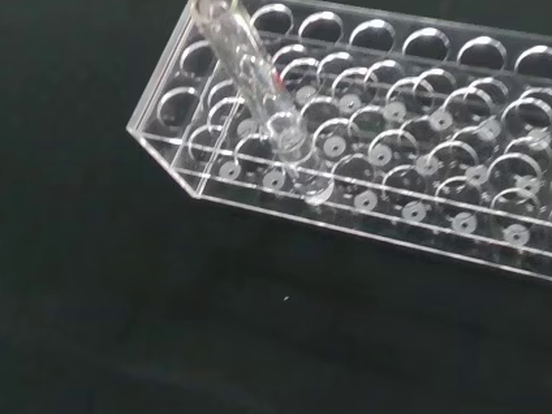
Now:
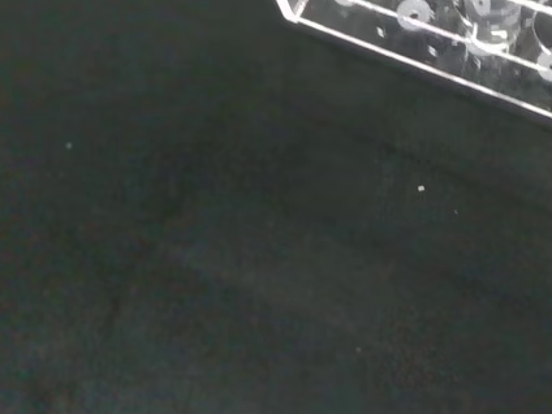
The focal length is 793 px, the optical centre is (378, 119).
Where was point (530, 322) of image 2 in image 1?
[363, 378]
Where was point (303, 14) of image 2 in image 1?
[204, 193]
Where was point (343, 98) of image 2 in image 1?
[232, 246]
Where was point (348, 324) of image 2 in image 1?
[243, 400]
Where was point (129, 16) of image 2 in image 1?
[88, 213]
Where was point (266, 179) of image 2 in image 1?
[184, 309]
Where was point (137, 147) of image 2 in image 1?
[97, 301]
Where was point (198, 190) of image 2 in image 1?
[139, 324]
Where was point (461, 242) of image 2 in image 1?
[315, 332]
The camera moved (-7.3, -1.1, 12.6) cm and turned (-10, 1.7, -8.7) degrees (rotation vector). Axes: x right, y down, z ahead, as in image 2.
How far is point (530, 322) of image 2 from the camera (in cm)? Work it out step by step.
Same point in image 1: (363, 378)
Lens distortion: small
Corrected for the turn = (363, 378) rotated by (10, -1.7, 8.7) degrees = (313, 226)
Disparity in x = 313 − 530 = -217 px
Pixels from centre = 313 − 378 = -65 px
Depth = (focal length × move right − pixels from centre × move ahead) / disparity = (793 × (-7.3) − (-65) × 12.6) / (-217) = (-5788.9 − (-819)) / (-217) = -4969.9 / (-217) = 22.9 cm
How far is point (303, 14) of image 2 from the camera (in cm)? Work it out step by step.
Same point in image 1: (204, 193)
Lens distortion: small
Corrected for the turn = (204, 193) rotated by (10, -1.7, 8.7) degrees = (180, 26)
Disparity in x = 180 − 303 = -123 px
Pixels from centre = 180 − 378 = -198 px
Depth = (focal length × move right − pixels from centre × move ahead) / disparity = (793 × (-7.3) − (-198) × 12.6) / (-123) = (-5788.9 − (-2494.8)) / (-123) = -3294.1 / (-123) = 26.8 cm
